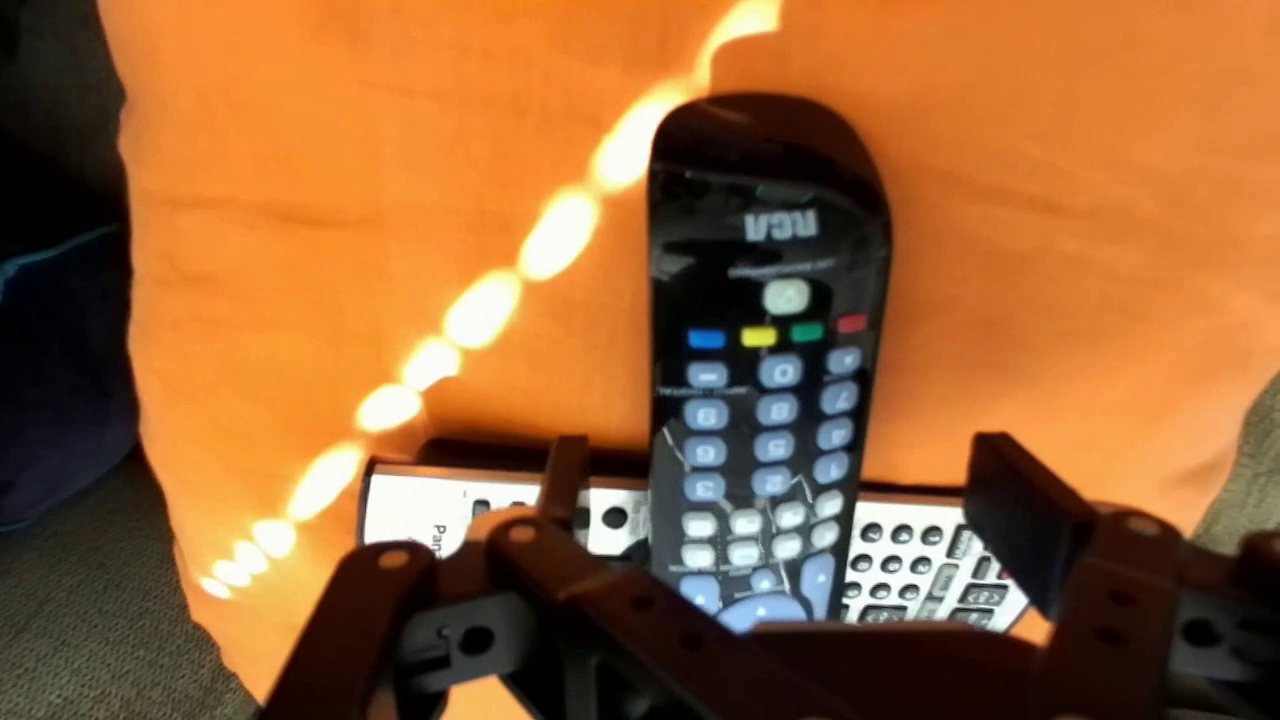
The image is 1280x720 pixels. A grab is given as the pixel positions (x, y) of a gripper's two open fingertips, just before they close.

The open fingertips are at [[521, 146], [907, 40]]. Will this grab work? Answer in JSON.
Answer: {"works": false, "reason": "slips"}

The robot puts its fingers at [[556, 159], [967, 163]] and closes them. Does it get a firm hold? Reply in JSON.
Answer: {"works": false, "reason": "off_balance"}

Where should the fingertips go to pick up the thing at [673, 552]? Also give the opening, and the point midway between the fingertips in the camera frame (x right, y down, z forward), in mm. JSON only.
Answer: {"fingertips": [[601, 366], [912, 368]], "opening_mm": 70, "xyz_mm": [25, 0, 166]}

